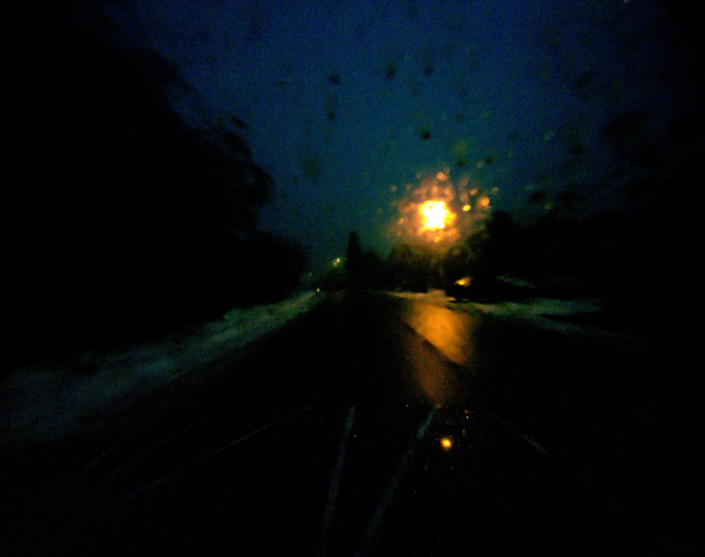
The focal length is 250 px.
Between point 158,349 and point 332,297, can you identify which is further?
point 332,297

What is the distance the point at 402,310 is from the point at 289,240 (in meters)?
12.2

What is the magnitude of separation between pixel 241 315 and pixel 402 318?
22.4 feet

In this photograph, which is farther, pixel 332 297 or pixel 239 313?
pixel 332 297

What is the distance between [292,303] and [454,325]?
11.3 m

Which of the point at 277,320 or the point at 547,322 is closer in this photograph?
the point at 547,322

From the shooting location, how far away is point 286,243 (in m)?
21.0

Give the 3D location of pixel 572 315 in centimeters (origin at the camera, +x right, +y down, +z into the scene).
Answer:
(860, 133, 975)

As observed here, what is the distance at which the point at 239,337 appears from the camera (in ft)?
23.7

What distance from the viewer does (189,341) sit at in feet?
22.4

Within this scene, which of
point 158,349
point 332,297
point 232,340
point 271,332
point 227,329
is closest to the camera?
point 158,349

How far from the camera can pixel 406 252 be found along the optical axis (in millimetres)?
58797

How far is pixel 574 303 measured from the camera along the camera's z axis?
1326cm

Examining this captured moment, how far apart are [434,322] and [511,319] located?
256 centimetres

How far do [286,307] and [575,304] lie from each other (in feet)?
51.0

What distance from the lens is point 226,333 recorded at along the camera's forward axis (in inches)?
294

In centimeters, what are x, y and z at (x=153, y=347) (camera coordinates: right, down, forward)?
(-504, 167, 623)

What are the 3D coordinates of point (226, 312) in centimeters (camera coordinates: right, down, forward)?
(-538, 130, 1048)

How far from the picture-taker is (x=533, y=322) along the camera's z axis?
8113mm

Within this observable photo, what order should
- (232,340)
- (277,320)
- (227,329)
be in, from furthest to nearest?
(277,320) > (227,329) > (232,340)

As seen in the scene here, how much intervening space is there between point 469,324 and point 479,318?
0.85 m

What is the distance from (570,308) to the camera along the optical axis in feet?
38.9

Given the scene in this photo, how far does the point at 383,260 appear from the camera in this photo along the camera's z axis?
6295 cm
